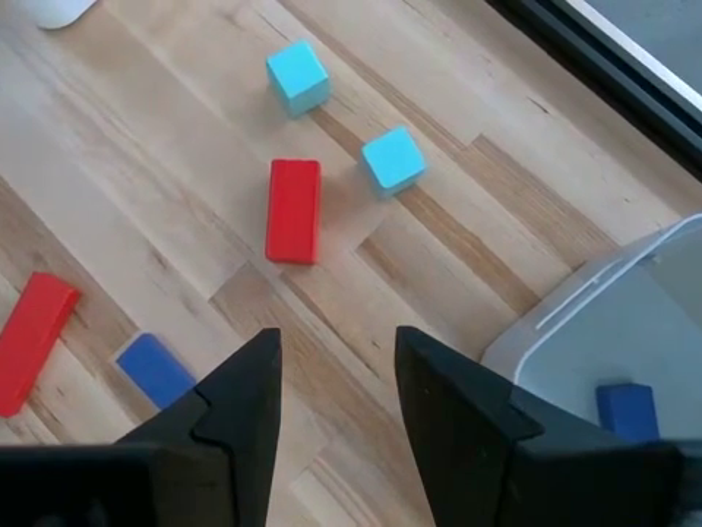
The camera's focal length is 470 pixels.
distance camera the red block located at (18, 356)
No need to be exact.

0.30m

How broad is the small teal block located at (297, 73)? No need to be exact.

0.03m

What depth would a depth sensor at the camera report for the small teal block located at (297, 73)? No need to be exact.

0.29m

